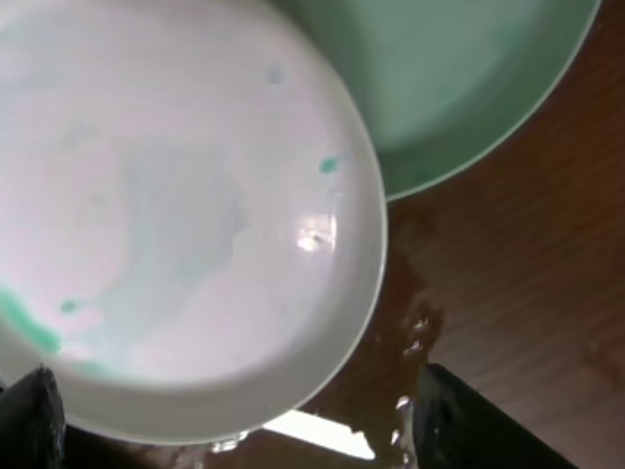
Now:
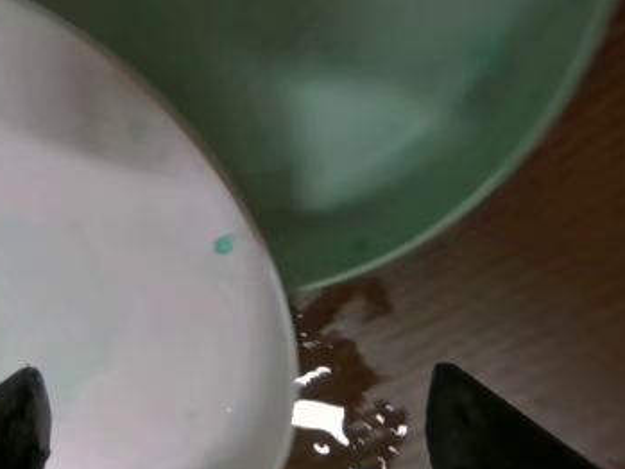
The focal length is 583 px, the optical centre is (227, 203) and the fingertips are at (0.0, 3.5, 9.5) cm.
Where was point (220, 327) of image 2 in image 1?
[313, 235]
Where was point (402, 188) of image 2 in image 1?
[449, 133]
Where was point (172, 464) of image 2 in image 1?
[261, 349]
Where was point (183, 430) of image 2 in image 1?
[274, 321]
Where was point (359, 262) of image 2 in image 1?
[418, 187]
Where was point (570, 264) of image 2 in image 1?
[565, 196]
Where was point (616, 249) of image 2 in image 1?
[597, 186]
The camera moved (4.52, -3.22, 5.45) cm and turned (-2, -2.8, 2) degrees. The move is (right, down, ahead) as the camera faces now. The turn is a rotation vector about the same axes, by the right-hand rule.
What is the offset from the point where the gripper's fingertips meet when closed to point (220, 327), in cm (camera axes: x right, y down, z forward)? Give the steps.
Match in image 1: (313, 235)
Lens distortion: small
With the camera's turn undone = (313, 235) rotated by (2, 2.8, -2) degrees = (343, 211)
Parallax in x = 343 − 220 = 123 px
Pixels from centre = 343 − 227 = 116 px
Depth = (focal length × move right − pixels from centre × move ahead) ÷ parallax = (583 × 4.52 − 116 × 5.45) ÷ 123 = (2635.16 − 632.2) ÷ 123 = 2002.96 ÷ 123 = 16.3 cm
Right of the camera = (x − centre x) × depth ÷ focal length = (220 − 227) × 16.3 ÷ 583 = -0.2 cm
Down from the camera = (y − centre y) × depth ÷ focal length = (327 − 203) × 16.3 ÷ 583 = 3.5 cm
From the fingertips = (right, down, depth) − fingertips = (-0.2, 3.5, 16.3) − (0.0, 3.5, 9.5) = (-0.2, 0.0, 6.8) cm
Between the fingers? no
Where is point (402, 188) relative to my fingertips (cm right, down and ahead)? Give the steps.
Match in image 1: (449, 133)
Lens distortion: small
With the camera's turn undone = (449, 133) rotated by (2, 2.8, -2) degrees = (480, 102)
Parallax in y = 102 − 188 = -86 px
Pixels from centre = 102 − 203 = -101 px
Depth = (focal length × move down − pixels from centre × move ahead) ÷ parallax = (583 × (-3.22) − (-101) × 5.45) ÷ (-86) = (-1877.26 − (-550.45)) ÷ (-86) = -1326.81 ÷ (-86) = 15.4 cm
Right of the camera = (x − centre x) × depth ÷ focal length = (402 − 227) × 15.4 ÷ 583 = 4.6 cm
Down from the camera = (y − centre y) × depth ÷ focal length = (188 − 203) × 15.4 ÷ 583 = -0.4 cm
From the fingertips = (right, down, depth) − fingertips = (4.6, -0.4, 15.4) − (0.0, 3.5, 9.5) = (4.6, -3.9, 5.9) cm
Between the fingers? no
